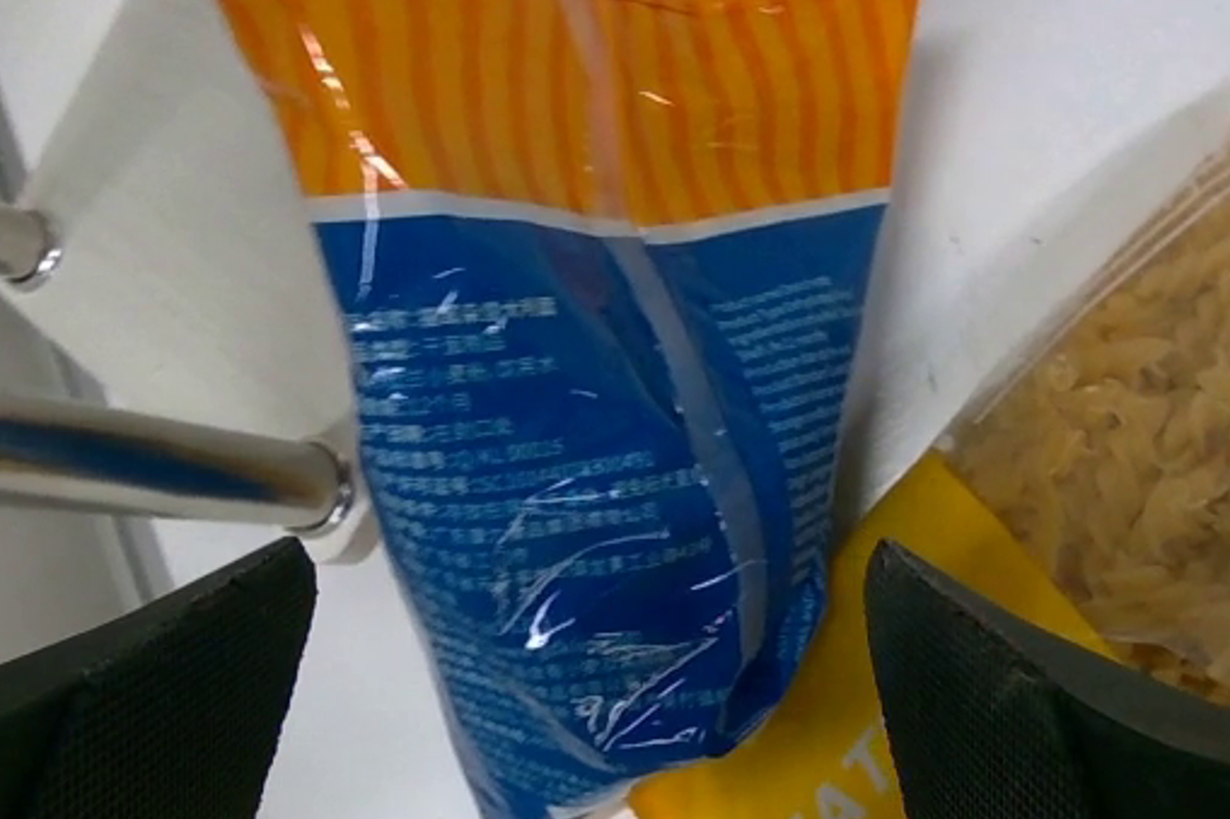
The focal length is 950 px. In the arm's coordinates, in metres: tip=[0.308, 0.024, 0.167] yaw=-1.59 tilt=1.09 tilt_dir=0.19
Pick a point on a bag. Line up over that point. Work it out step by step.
Bag: at (598, 192)
Where the gripper would land: (698, 571)
Error right in the image: about -0.019 m
Error up in the image: about 0.083 m
Image right, in the arm's axes = (cos(yaw), sin(yaw)) = (cos(-1.59), sin(-1.59)) = (-0.019, -1.000)
Image up, in the arm's axes = (-sin(yaw), cos(yaw)) = (1.000, -0.019)
Move = error right * image right + error up * image up = -0.019 * (-0.019, -1.000) + 0.083 * (1.000, -0.019) = (0.083, 0.017) m
Goal = tip + move = (0.308, 0.024) + (0.083, 0.017) = (0.391, 0.041) m
Length of the move = sqrt(0.083^2 + 0.017^2) = 0.085 m
Lined up before moving (within 0.02 m)? 0.085 >= 0.02, so no
